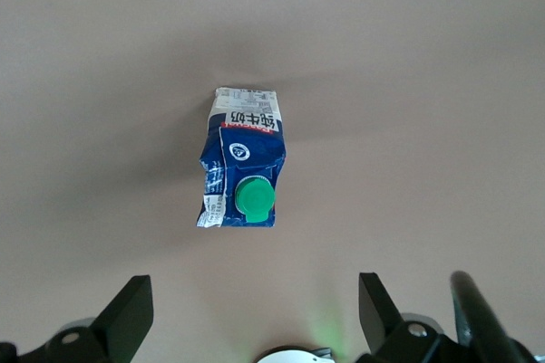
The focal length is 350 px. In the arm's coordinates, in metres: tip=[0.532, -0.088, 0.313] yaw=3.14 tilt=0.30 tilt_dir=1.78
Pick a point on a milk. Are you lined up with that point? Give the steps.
Milk: pixel (245, 173)
Where the gripper would land: (252, 164)
Gap right in the picture ≈ -0.006 m
Gap up in the picture ≈ -0.007 m
Picture right, in the arm's axes = (cos(yaw), sin(yaw)) = (cos(3.14), sin(3.14)) = (-1.000, 0.002)
Picture up, in the arm's axes = (-sin(yaw), cos(yaw)) = (-0.002, -1.000)
Move = gap right * picture right + gap up * picture up = -0.006 * (-1.000, 0.002) + (-0.007) * (-0.002, -1.000) = (0.006, 0.007) m
Target = tip + move = (0.532, -0.088) + (0.006, 0.007) = (0.538, -0.081) m
Distance to move = sqrt(0.006^2 + 0.007^2) = 0.009 m
Lined up (within 0.02 m)? 0.009 < 0.02, so yes
